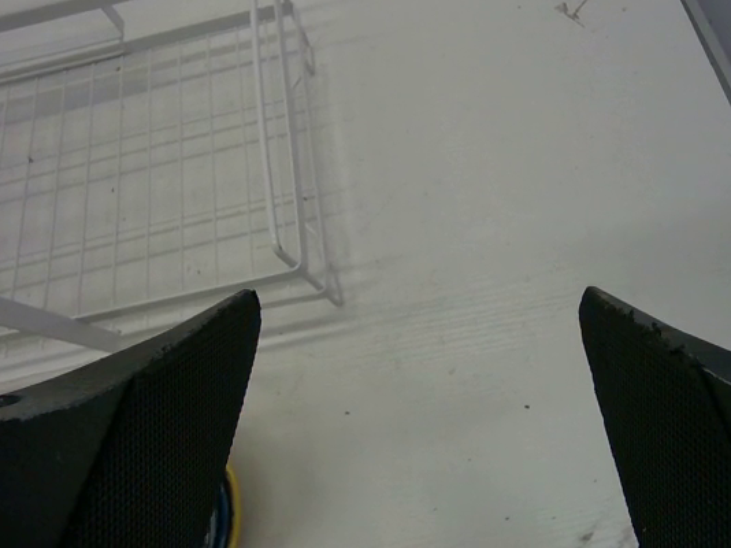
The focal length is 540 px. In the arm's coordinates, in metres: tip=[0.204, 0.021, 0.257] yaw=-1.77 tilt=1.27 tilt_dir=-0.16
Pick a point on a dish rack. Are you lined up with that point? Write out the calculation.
Dish rack: at (147, 191)
Spot straight below the gripper: (466, 389)
Offset right in the picture ~ -0.273 m
Offset up in the picture ~ 0.168 m
Picture right, in the arm's axes = (cos(yaw), sin(yaw)) = (cos(-1.77), sin(-1.77)) = (-0.198, -0.980)
Picture up, in the arm's axes = (-sin(yaw), cos(yaw)) = (0.980, -0.198)
Move = offset right * picture right + offset up * picture up = -0.273 * (-0.198, -0.980) + 0.168 * (0.980, -0.198) = (0.219, 0.234) m
Goal = tip + move = (0.204, 0.021) + (0.219, 0.234) = (0.423, 0.255) m
Distance to move = sqrt(0.219**2 + 0.234**2) = 0.320 m
Lined up (within 0.02 m)? 0.320 >= 0.02, so no
